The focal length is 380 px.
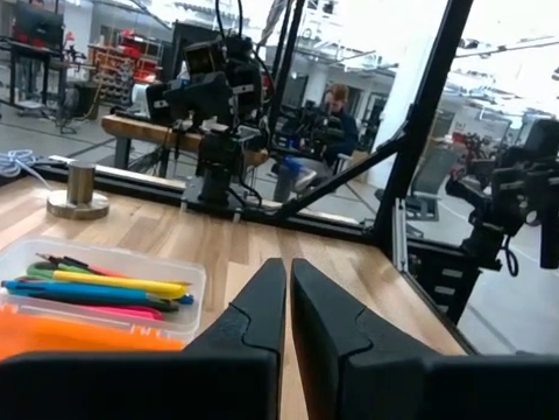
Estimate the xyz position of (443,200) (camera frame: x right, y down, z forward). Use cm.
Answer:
(186.6, -11.2, 442.5)

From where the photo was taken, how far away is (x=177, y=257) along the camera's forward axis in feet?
1.837

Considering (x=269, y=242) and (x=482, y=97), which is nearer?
(x=269, y=242)

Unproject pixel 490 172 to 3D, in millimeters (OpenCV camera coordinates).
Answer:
(461, -83, 849)

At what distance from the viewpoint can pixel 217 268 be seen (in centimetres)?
56.0

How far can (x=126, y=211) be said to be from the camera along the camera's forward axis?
0.684 m

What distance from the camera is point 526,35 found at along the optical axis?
4.418 m

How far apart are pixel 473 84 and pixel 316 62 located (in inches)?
75.18

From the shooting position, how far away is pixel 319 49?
4576mm

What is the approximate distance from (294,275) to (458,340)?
52.6 centimetres

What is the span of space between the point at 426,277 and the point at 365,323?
0.859 metres

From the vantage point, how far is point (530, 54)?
443.6 cm

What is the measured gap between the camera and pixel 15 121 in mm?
4415

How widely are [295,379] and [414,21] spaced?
4.955 m

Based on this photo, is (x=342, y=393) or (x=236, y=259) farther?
(x=236, y=259)

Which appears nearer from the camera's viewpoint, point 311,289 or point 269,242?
point 311,289

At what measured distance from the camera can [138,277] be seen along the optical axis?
1.511ft

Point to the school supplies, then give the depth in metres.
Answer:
[104,289], 0.385 metres
